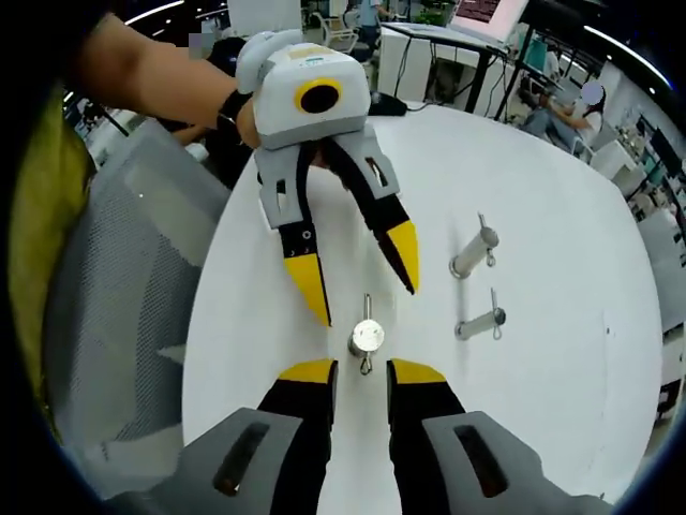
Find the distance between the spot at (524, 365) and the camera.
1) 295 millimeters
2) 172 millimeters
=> 2
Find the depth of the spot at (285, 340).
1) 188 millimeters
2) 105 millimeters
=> 1
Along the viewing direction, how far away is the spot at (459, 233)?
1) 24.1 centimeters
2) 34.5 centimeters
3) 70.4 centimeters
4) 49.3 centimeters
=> 1
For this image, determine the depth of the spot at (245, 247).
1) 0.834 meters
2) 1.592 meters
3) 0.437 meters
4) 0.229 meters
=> 4
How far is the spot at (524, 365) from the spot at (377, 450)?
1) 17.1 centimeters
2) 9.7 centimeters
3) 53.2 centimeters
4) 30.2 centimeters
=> 1
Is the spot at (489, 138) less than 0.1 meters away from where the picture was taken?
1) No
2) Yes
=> 1
